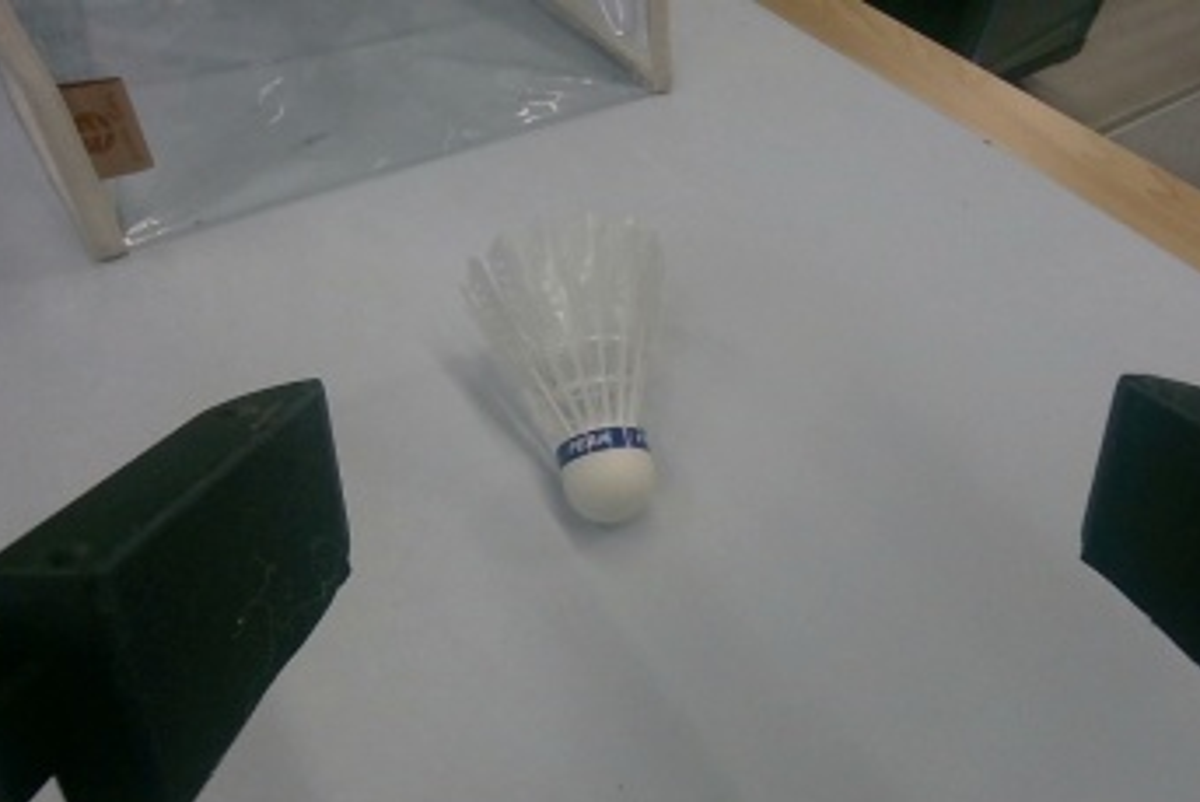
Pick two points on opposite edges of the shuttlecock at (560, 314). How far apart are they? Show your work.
Actual size ~ 7.0 cm
Endpoints: (558, 473), (562, 221)
Size in pixels = sqrt((562 - 558)**2 + (473 - 221)**2) = 252 px
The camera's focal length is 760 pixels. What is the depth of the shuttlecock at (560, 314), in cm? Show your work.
Distance from the camera = focal length * actual size / size in pixels = 760 * 7.0 / 252 = 21.1 cm
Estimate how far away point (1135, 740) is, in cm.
18.9
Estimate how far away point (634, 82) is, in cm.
36.4
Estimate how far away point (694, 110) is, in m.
0.36
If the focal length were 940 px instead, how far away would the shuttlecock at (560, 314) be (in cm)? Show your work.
Distance from the camera = focal length * actual size / size in pixels = 940 * 7.0 / 252 = 26.1 cm
